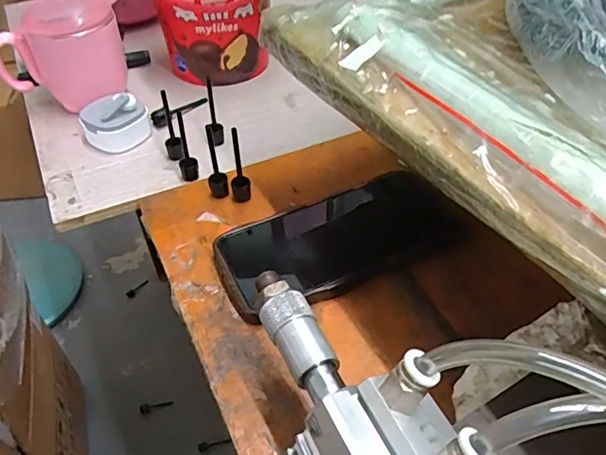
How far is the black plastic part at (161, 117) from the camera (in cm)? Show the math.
Edge pixels: (152, 123), (205, 97)
True size ≈ 5.7 cm
Apparent size = √((205 - 152)² + (123 - 97)²) = 59 px
Focal length ≈ 520 px
Distance = focal length × true size / apparent size = 520 × 5.7 / 59 = 50.2 cm
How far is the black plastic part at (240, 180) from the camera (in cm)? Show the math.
Edge pixels: (235, 127), (239, 202)
True size ≈ 5.7 cm
Apparent size = √((239 - 235)² + (202 - 127)²) = 75 px
Distance = focal length × true size / apparent size = 520 × 5.7 / 75 = 39.5 cm
